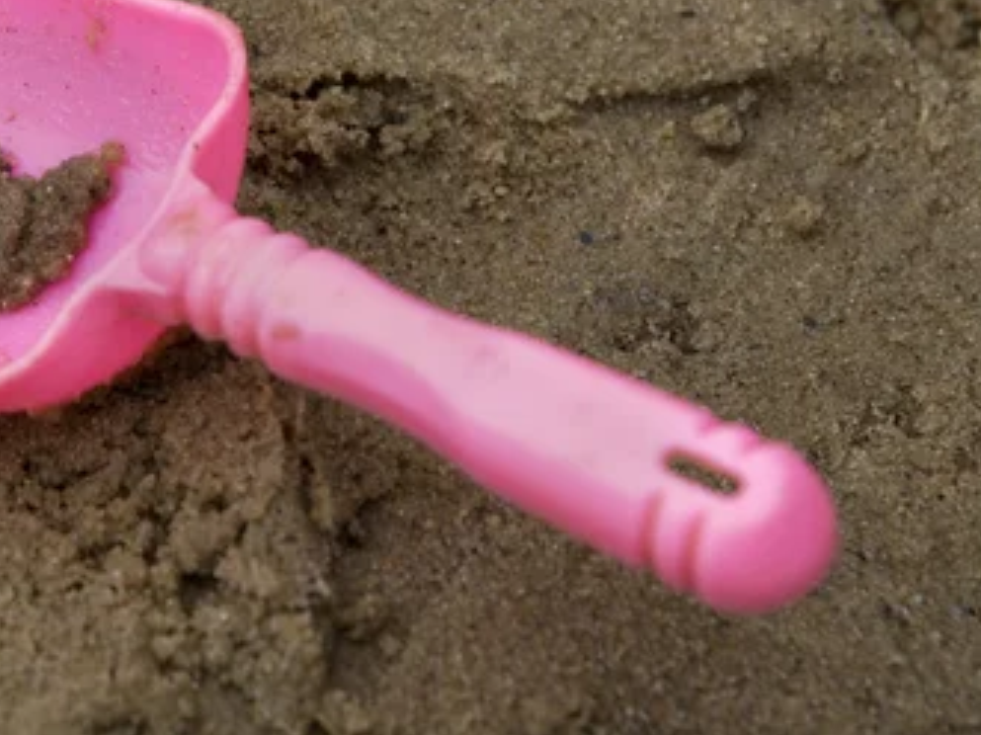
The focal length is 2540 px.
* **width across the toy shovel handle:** 2 cm
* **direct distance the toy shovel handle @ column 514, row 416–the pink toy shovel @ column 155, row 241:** 7 cm
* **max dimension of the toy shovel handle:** 10 cm
